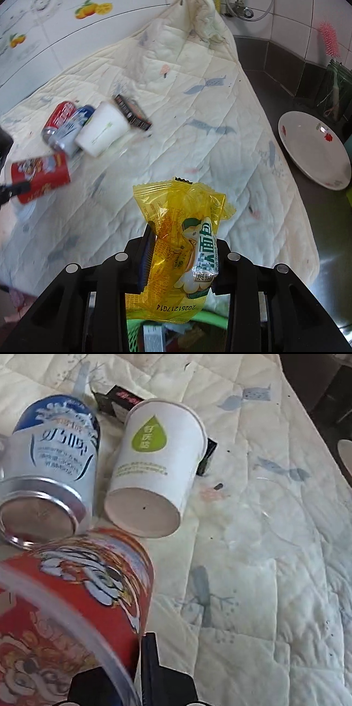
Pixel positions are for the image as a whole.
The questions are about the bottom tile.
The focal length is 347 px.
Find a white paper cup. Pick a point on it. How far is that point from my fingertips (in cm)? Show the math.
Where the fingertips would meet: at (133, 645), depth ≈ 13.1 cm
White paper cup: at (156, 469), depth ≈ 21.4 cm
Ahead = object depth - fingertip depth = 21.4 - 13.1 = 8.3 cm
Right of the fingertips ≈ 1.5 cm
Down from the fingertips ≈ -9.0 cm
Straight-line distance = √(ahead² + right² + down²) = √(8.3² + 1.5² + (-9.0)²) = 12.3 cm
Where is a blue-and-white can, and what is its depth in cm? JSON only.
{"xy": [47, 469], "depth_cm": 18.1}
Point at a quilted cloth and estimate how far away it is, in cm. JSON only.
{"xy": [272, 558], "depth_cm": 28.0}
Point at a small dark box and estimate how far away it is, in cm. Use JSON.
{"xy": [117, 398], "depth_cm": 29.0}
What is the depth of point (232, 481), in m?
0.324
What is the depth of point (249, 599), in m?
0.249
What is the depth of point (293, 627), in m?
0.245
